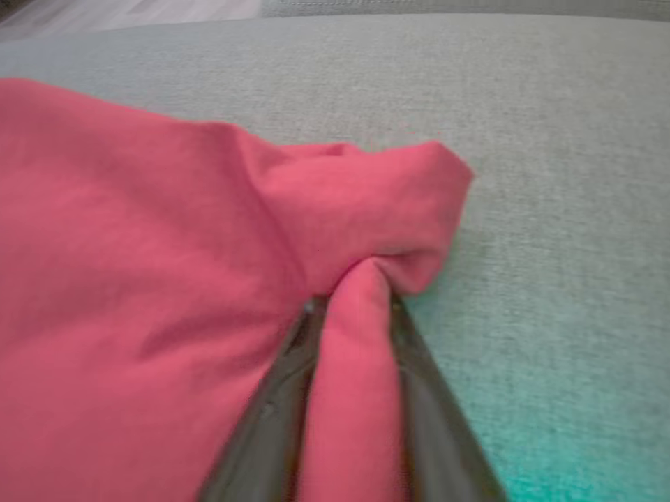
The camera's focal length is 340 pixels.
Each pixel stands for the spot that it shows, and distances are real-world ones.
1. Measure the straight-line distance from the point at (601, 365) to the point at (310, 185).
approximately 8.9 cm
2. What's the depth of the point at (654, 227) in this frame?
approximately 10.3 cm
3. From where the camera is, is the point at (453, 223) the more distant one compared to the point at (290, 130)? Answer yes or no.
no
4. What's the camera's distance to the point at (566, 291)?
approximately 9.5 cm
5. Depth-wise, which is further back, the point at (310, 185) or the point at (403, 63)?
the point at (403, 63)
